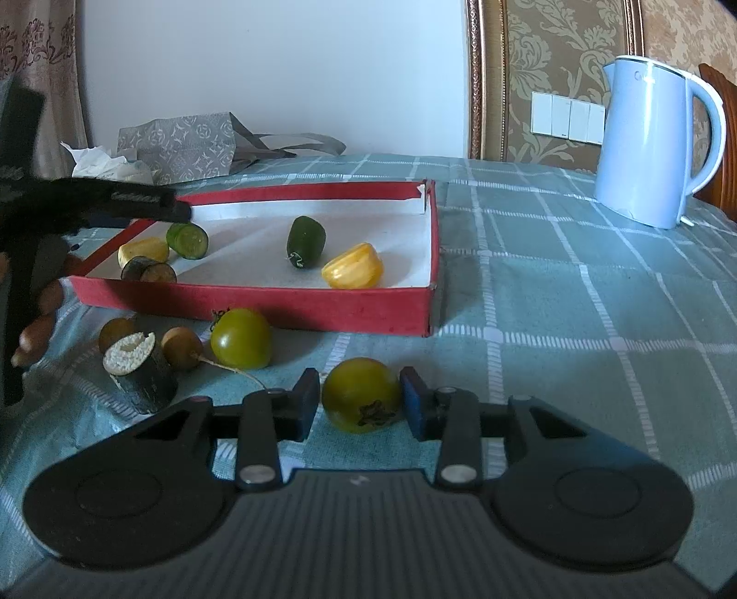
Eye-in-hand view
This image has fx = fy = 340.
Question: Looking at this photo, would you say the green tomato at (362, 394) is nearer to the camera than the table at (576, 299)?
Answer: yes

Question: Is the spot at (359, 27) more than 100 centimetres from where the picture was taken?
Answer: no

